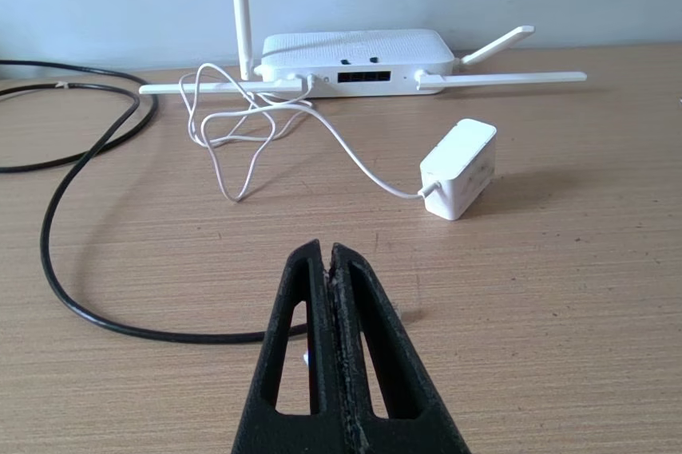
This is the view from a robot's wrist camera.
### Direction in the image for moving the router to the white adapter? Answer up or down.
down

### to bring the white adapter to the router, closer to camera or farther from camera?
farther

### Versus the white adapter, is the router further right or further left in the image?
left

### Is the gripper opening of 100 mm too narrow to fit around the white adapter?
nope

